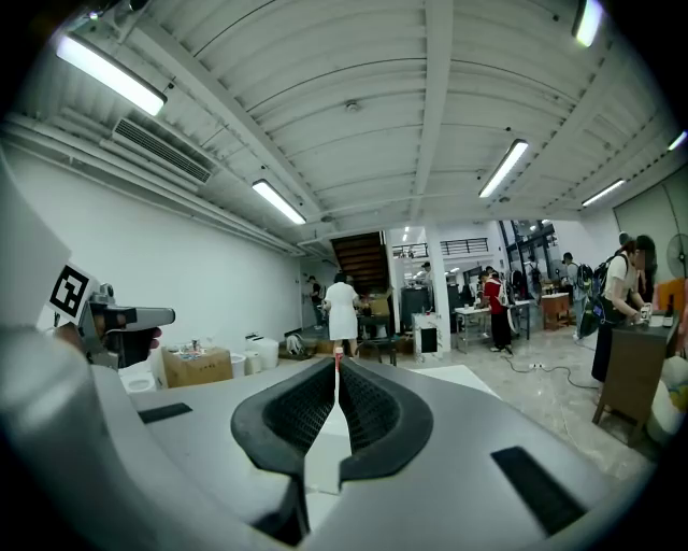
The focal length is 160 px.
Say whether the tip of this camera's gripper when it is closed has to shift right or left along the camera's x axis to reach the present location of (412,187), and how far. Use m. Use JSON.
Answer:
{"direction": "right", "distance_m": 1.134}

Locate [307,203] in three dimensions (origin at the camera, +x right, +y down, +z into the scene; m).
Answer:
(-0.581, -1.242, 2.615)

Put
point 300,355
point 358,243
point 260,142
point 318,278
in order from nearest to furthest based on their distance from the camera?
point 260,142, point 300,355, point 358,243, point 318,278

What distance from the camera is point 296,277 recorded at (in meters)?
4.60

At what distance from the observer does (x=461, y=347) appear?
2.53 m

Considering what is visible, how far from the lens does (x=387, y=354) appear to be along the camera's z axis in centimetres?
294.4

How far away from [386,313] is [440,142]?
2.80 meters

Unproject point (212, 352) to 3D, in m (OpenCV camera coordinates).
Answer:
(-1.443, 0.844, 1.433)

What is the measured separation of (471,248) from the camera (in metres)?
3.48

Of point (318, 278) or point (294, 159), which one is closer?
point (294, 159)

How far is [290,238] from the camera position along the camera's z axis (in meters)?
3.96

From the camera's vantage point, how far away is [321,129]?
1.31 metres

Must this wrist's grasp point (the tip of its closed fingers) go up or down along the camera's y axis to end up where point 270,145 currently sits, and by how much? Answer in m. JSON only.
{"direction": "up", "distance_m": 1.392}

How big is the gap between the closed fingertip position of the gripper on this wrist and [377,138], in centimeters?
208.8

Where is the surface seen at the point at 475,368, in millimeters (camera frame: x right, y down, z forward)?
(1868, 1286, 1717)

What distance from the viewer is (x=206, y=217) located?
2.00 metres

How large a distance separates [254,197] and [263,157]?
3.337ft

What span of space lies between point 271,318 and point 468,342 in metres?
4.22

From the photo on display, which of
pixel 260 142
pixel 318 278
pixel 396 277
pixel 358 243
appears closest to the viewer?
pixel 260 142

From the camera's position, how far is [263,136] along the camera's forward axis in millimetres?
1211

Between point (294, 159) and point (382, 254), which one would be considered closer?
point (294, 159)

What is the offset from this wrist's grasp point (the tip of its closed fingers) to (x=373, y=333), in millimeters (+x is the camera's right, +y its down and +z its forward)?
(650, 1100, 3087)

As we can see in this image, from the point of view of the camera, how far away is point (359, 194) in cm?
247.5

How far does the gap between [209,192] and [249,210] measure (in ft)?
2.54

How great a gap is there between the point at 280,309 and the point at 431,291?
344.6 cm

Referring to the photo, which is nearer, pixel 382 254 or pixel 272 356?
pixel 272 356

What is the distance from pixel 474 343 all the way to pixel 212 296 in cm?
476.2
